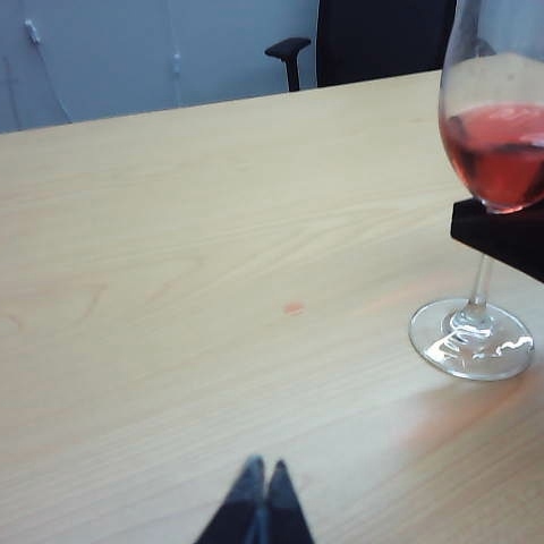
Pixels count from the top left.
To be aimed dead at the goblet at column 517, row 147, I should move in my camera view up.
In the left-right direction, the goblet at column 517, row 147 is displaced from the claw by 85 millimeters right.
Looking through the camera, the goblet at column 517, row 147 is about 200 millimeters away.
